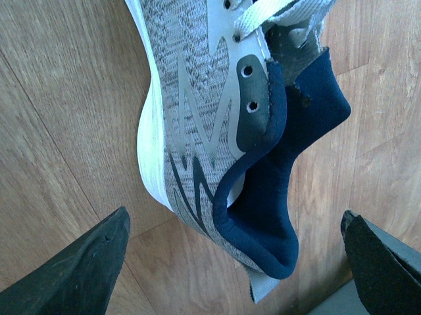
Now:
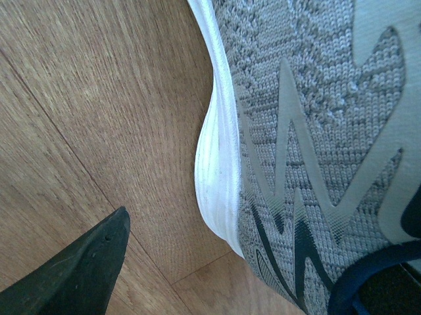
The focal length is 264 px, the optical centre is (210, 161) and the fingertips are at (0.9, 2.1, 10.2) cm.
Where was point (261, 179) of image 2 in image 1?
[173, 132]
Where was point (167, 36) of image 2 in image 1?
[118, 38]
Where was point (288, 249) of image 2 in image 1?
[190, 180]
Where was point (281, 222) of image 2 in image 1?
[185, 161]
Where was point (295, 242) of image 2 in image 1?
[193, 173]
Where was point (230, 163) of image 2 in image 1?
[157, 128]
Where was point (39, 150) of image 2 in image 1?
[12, 114]
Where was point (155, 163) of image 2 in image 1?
[106, 134]
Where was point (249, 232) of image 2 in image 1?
[169, 176]
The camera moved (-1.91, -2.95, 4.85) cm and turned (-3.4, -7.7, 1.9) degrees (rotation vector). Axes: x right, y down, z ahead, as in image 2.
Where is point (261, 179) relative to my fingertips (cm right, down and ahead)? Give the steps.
Same point in image 1: (173, 132)
Lens distortion: small
Corrected for the turn = (173, 132) rotated by (3.4, 7.7, -1.9) degrees = (207, 117)
Disparity in y = 117 - 179 = -62 px
Pixels from centre = 117 - 161 = -44 px
Depth = (focal length · move down - pixels from centre · move ahead) / disparity = (264 · (-2.95) - (-44) · 4.85) / (-62) = (-778.8 - (-213.4)) / (-62) = -565.4 / (-62) = 9.1 cm
Right of the camera = (x - centre x) · depth / focal length = (261 - 210) · 9.1 / 264 = 1.8 cm
Down from the camera = (y - centre y) · depth / focal length = (179 - 161) · 9.1 / 264 = 0.6 cm
Offset = (right, down, depth) - fingertips = (1.8, 0.6, 9.1) - (0.9, 2.1, 10.2) = (0.9, -1.5, -1.1) cm
Between the fingers? no
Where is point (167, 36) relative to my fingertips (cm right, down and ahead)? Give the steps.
Same point in image 1: (118, 38)
Lens distortion: small
Corrected for the turn = (118, 38) rotated by (3.4, 7.7, -1.9) degrees = (150, 26)
Disparity in x = 150 - 167 = -17 px
Pixels from centre = 150 - 210 = -60 px
Depth = (focal length · move right - pixels from centre · move ahead) / disparity = (264 · (-1.91) - (-60) · 4.85) / (-17) = (-504.24 - (-291)) / (-17) = -213.24 / (-17) = 12.5 cm
Right of the camera = (x - centre x) · depth / focal length = (167 - 210) · 12.5 / 264 = -2.0 cm
Down from the camera = (y - centre y) · depth / focal length = (36 - 161) · 12.5 / 264 = -5.9 cm
Offset = (right, down, depth) - fingertips = (-2.0, -5.9, 12.5) - (0.9, 2.1, 10.2) = (-2.9, -8.0, 2.3) cm
Between the fingers? no
